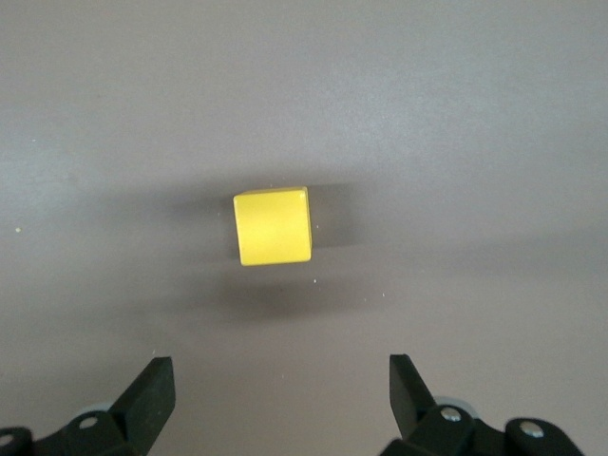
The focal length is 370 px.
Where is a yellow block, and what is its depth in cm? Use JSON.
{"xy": [273, 218], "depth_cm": 26.7}
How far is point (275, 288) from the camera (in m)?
0.323
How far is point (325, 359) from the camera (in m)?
0.334
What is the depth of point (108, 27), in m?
0.286
